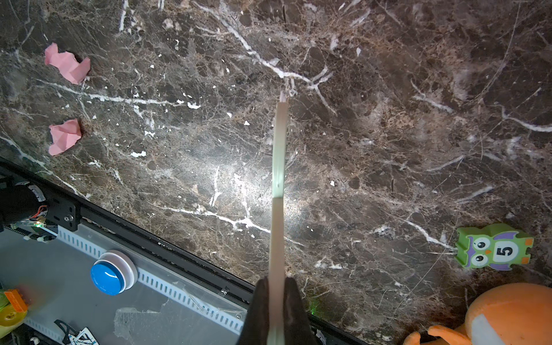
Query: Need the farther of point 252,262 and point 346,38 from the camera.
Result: point 252,262
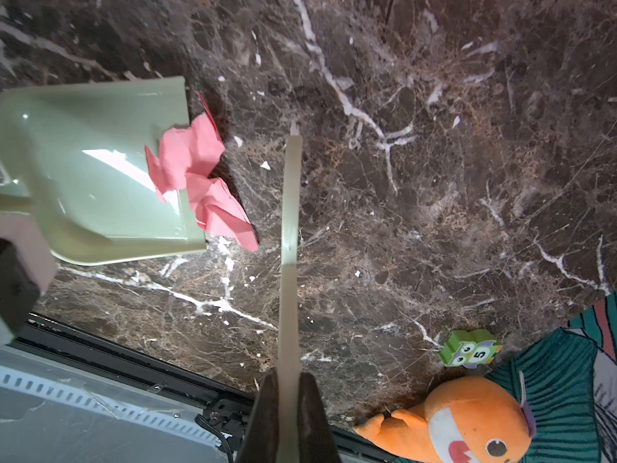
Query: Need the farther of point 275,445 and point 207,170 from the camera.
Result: point 207,170
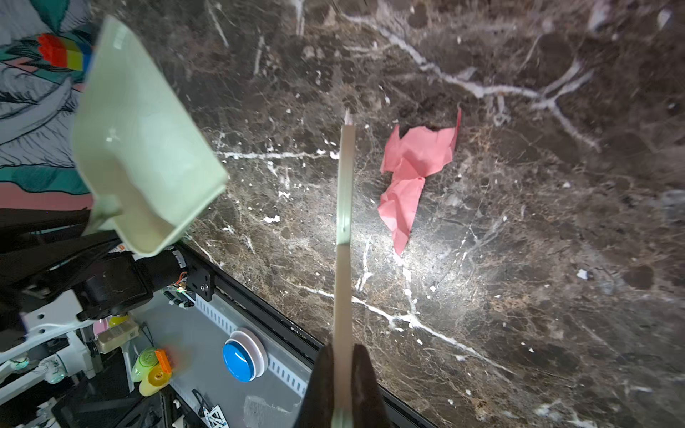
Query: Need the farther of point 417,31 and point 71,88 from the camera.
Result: point 71,88
